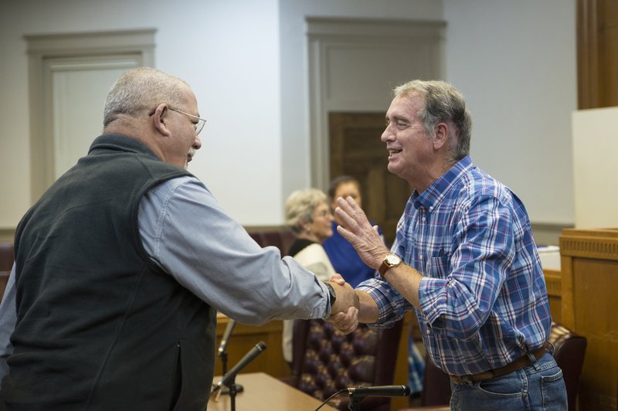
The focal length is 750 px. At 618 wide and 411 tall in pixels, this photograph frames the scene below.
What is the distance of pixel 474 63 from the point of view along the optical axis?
289 inches

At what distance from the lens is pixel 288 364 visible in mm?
4145

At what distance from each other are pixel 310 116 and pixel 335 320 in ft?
17.7

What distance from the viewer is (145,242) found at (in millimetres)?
1648

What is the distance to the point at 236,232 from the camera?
1722 millimetres

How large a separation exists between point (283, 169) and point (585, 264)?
4.73 meters

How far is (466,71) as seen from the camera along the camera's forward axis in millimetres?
7461

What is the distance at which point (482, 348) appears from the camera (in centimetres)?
188

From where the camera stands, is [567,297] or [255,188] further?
[255,188]

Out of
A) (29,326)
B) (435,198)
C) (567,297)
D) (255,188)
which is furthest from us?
(255,188)

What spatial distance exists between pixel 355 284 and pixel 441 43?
3.93m

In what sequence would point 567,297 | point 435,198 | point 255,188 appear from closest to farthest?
1. point 435,198
2. point 567,297
3. point 255,188

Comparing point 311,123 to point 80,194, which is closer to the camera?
point 80,194

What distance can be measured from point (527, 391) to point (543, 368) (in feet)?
0.26

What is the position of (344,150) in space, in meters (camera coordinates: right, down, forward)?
(0.36, -0.55, 7.51)

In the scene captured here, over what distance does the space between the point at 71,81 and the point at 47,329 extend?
249 inches

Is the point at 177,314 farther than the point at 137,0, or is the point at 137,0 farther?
the point at 137,0

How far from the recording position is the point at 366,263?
202 cm

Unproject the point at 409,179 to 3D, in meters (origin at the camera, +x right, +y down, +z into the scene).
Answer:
(0.29, -0.07, 2.12)

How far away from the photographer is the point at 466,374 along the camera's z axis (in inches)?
76.9

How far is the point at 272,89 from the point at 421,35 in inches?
65.0

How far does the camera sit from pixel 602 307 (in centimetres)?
270

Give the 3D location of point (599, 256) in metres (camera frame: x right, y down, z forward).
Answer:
(1.04, 0.18, 2.67)
